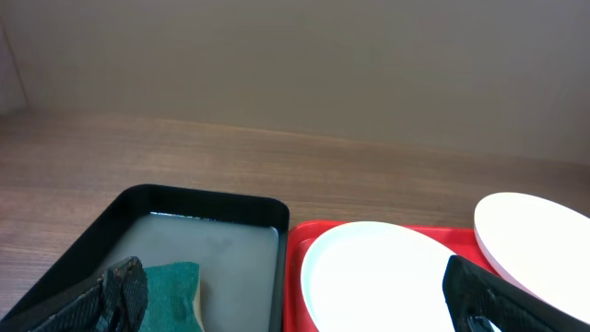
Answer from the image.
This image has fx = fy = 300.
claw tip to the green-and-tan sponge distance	174 millimetres
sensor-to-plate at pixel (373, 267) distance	319 millimetres
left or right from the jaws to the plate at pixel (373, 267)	Right
